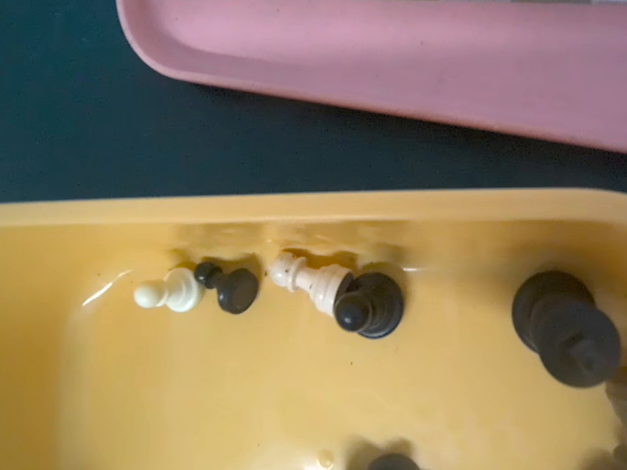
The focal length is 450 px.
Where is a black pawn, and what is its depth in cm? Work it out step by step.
Pixel: (234, 285)
Edges: (207, 261), (251, 304)
Span in pixels = √((251 − 207)² + (304 − 261)²) = 62 px
Physical span ≈ 2.3 cm
Distance = focal length × physical span / span in pixels = 450 × 2.3 / 62 = 16.7 cm
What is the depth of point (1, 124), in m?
0.21
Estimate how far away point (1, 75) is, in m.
0.21
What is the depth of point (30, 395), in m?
0.17
